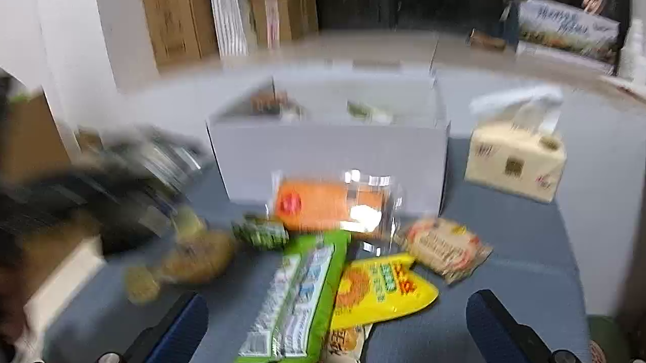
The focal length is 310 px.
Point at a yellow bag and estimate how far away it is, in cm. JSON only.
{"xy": [381, 285], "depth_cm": 26.1}
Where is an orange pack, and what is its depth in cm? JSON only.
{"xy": [330, 203], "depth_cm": 34.4}
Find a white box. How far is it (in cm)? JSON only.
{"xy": [330, 158], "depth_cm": 34.7}
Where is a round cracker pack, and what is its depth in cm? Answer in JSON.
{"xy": [447, 244], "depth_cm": 28.7}
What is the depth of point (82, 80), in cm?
79.9
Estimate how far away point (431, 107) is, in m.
0.473
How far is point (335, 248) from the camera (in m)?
0.294
